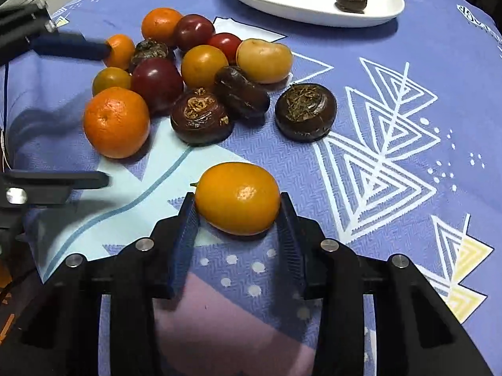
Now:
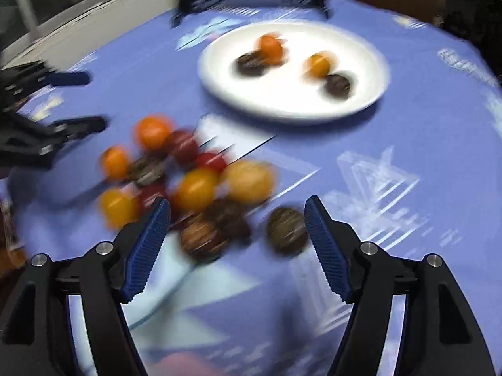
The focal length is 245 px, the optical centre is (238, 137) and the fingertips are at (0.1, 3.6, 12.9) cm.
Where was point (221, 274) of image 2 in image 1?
[225, 155]
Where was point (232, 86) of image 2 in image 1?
out of view
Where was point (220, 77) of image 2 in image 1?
out of view
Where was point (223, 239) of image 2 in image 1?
[231, 112]
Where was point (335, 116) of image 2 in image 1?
[351, 23]
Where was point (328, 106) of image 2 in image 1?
[345, 14]
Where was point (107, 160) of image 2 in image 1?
[112, 44]
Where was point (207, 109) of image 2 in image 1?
[221, 14]
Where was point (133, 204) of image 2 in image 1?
[133, 79]
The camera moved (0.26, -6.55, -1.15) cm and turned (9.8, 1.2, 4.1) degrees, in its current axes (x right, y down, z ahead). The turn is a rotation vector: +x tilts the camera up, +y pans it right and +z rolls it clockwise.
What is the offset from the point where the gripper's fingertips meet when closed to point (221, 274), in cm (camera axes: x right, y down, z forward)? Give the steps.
Match in image 1: (225, 155)
Lens distortion: too large to triangulate
Depth by eye: about 16.6 cm
Right of the camera: about -1.3 cm
Down from the camera: about 10.5 cm
Offset = (right, down, depth) - fingertips = (-1.3, 10.5, 16.6) - (0.1, 3.6, 12.9) = (-1.4, 6.9, 3.7) cm
Is that point where the fingertips would close? no
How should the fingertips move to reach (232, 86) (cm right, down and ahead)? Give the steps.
Match in image 1: out of view, so can't triangulate
Depth by eye: about 32.0 cm
Right of the camera = (x - centre x) * depth / focal length = (232 - 238) * 32.0 / 245 = -0.8 cm
Down from the camera = (y - centre y) * depth / focal length = (86 - 137) * 32.0 / 245 = -6.7 cm
Offset = (right, down, depth) - fingertips = (-0.8, -6.7, 32.0) - (0.1, 3.6, 12.9) = (-0.9, -10.3, 19.1) cm
Is that point where the fingertips would close? no
